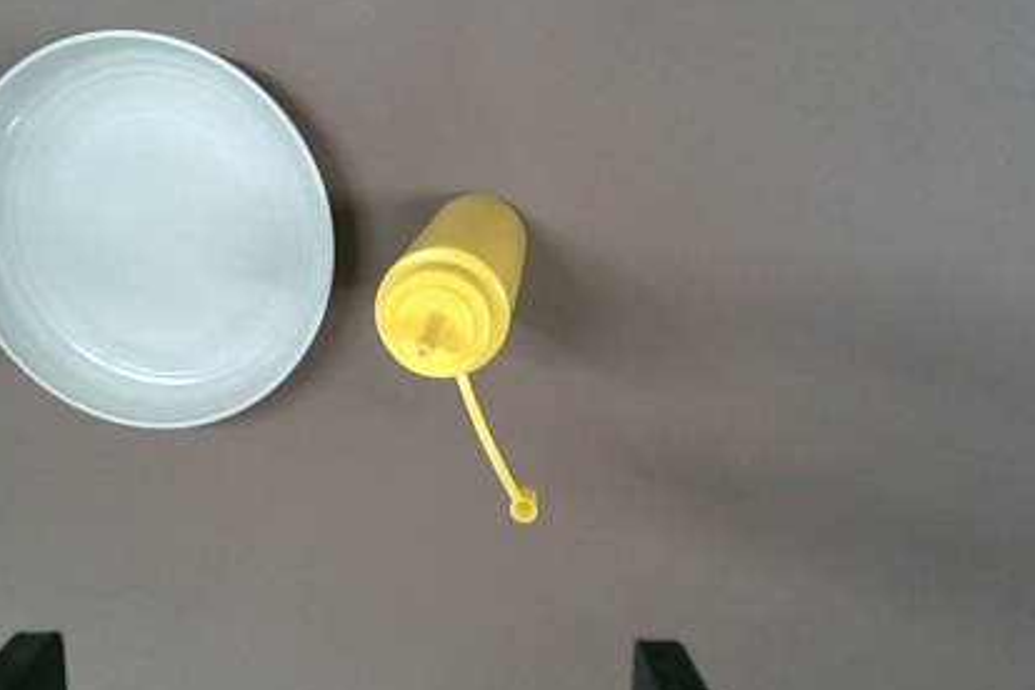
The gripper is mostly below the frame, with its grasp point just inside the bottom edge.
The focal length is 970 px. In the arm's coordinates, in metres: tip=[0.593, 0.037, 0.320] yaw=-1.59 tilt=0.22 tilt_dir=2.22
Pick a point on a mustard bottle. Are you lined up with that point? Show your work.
Mustard bottle: pixel (456, 278)
Spot straight below the gripper: (470, 359)
Offset right in the image ~ -0.006 m
Offset up in the image ~ 0.027 m
Image right, in the arm's axes = (cos(yaw), sin(yaw)) = (cos(-1.59), sin(-1.59)) = (-0.019, -1.000)
Image up, in the arm's axes = (-sin(yaw), cos(yaw)) = (1.000, -0.019)
Move = offset right * image right + offset up * image up = -0.006 * (-0.019, -1.000) + 0.027 * (1.000, -0.019) = (0.027, 0.005) m
Target = tip + move = (0.593, 0.037) + (0.027, 0.005) = (0.620, 0.042) m
Distance to move = sqrt(0.027**2 + 0.005**2) = 0.027 m
Lined up (within 0.02 m)? 0.027 >= 0.02, so no
